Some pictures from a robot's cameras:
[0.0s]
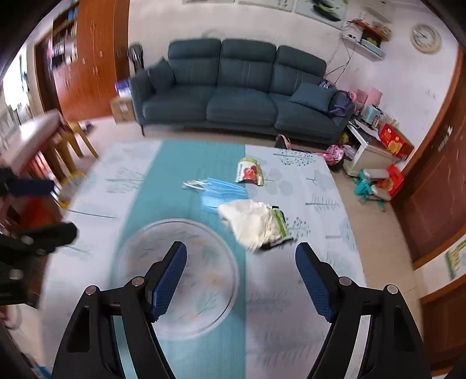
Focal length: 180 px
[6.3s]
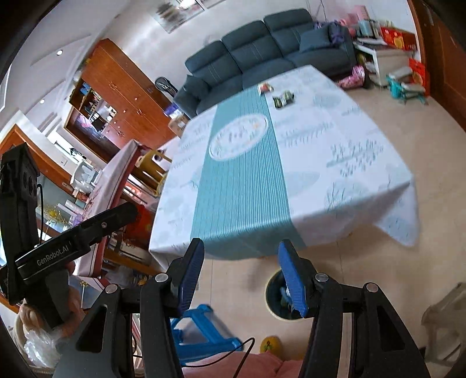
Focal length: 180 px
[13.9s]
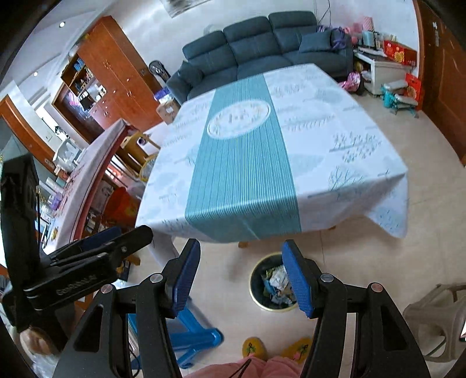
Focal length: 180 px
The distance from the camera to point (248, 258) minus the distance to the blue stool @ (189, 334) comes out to 0.35 metres.
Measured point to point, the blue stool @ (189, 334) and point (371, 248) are 1.19 metres apart.
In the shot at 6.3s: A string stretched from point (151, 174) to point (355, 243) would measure 2.19 metres.
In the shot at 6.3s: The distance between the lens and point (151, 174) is 2.00 metres.
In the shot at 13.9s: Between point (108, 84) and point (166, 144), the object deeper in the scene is point (108, 84).
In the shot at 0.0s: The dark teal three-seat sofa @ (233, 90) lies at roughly 1.71 metres from the camera.
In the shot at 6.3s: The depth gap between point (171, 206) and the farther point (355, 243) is 0.30 metres.
